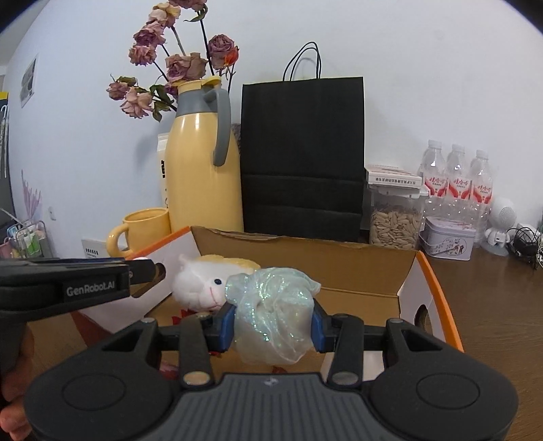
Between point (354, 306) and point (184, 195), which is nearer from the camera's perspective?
point (354, 306)

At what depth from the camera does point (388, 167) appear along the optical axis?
18.89 inches

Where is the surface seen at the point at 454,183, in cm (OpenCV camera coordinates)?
(38.9, -13.1, 42.3)

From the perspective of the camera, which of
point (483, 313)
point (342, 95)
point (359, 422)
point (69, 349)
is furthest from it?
point (342, 95)

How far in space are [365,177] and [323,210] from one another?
0.105 meters

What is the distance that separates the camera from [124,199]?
80.8 cm

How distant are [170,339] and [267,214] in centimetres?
44.7

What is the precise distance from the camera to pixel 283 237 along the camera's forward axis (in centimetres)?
32.4

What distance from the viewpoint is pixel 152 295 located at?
285 mm

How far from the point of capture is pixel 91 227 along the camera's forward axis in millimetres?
943

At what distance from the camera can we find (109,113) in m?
0.702

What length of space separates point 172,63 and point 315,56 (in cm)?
32.1

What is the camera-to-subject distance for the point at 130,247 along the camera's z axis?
16.58 inches

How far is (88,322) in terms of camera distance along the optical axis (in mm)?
163

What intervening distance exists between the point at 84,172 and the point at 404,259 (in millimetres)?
1185

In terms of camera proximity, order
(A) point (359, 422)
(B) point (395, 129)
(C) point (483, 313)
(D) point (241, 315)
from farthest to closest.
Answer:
1. (B) point (395, 129)
2. (C) point (483, 313)
3. (D) point (241, 315)
4. (A) point (359, 422)

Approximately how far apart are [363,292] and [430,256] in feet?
0.710

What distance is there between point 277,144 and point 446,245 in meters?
0.383

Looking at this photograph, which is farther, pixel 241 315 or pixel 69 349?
pixel 69 349

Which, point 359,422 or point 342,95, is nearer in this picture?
point 359,422

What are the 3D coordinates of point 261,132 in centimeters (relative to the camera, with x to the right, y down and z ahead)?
(-2.3, -22.8, 47.5)

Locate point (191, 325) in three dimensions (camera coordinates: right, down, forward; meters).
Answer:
(-0.030, 0.030, 0.088)

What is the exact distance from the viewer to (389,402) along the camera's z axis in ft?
0.143
